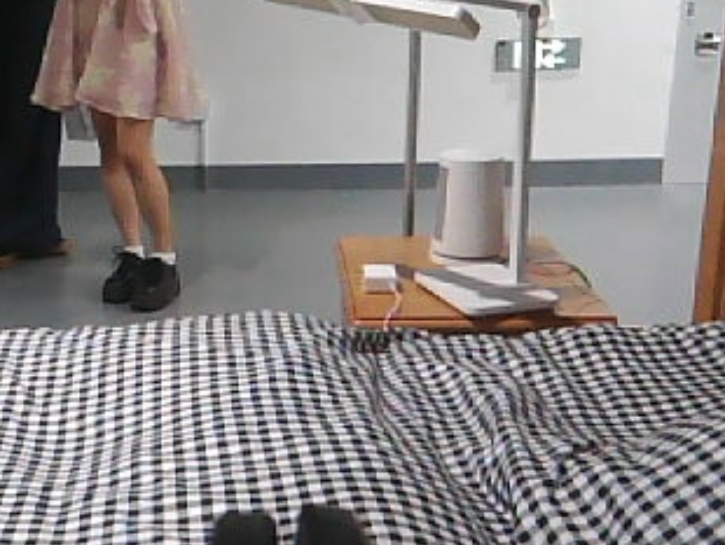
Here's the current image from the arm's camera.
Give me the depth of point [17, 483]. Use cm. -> 106 centimeters.
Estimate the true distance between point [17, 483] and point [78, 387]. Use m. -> About 0.22 meters, straight-line.
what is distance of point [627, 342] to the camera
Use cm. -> It's roughly 149 centimeters from the lens.
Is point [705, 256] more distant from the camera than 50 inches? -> yes
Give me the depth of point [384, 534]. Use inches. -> The depth is 36 inches.
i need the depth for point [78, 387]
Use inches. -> That's 50 inches.
